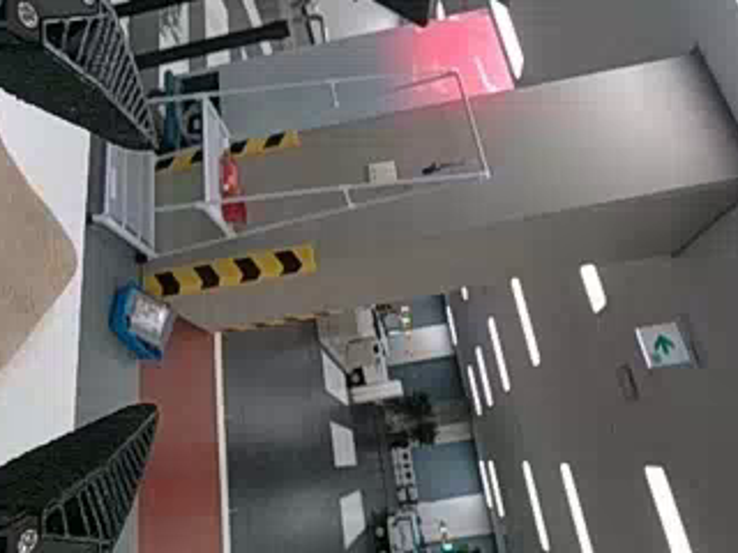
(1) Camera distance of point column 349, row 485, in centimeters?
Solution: Maybe 689.2 cm.
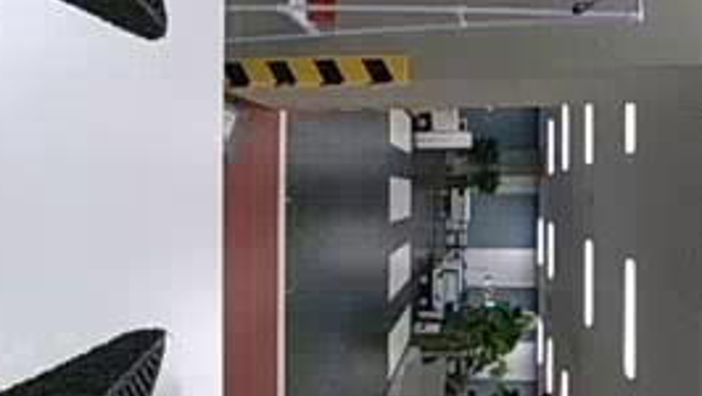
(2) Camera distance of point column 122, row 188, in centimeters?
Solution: Maybe 44.6 cm.
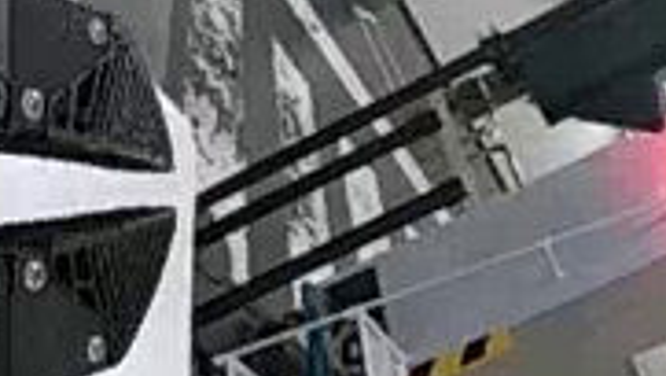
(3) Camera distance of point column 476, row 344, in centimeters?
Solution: Maybe 243.0 cm.
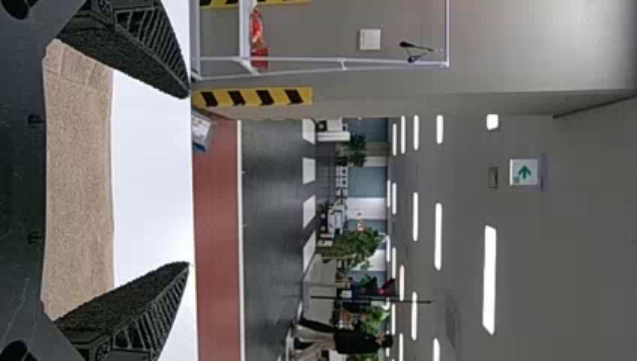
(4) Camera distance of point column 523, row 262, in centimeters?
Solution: Maybe 311.4 cm.
